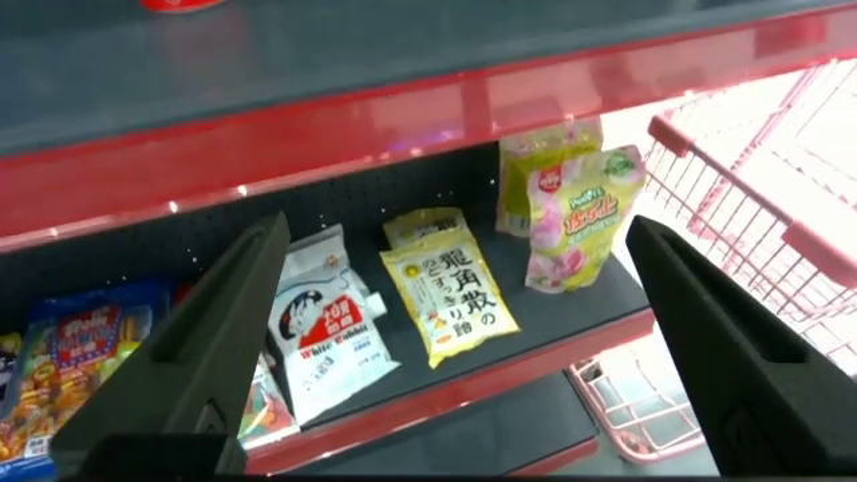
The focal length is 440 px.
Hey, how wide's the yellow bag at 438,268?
13.0 cm
